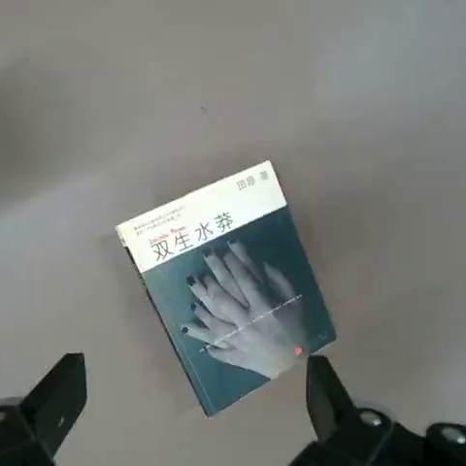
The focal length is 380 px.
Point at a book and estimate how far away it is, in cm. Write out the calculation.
Position in the image: (217, 254)
Edge pixels: (191, 192), (275, 376)
Size in the image = √((275 - 191)² + (376 - 192)²) = 202 px
True size ≈ 20.9 cm
Distance = focal length × true size / size in the image = 380 × 20.9 / 202 = 39.3 cm
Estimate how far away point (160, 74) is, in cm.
36.8
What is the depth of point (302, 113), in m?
0.392
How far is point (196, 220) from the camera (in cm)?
36.5
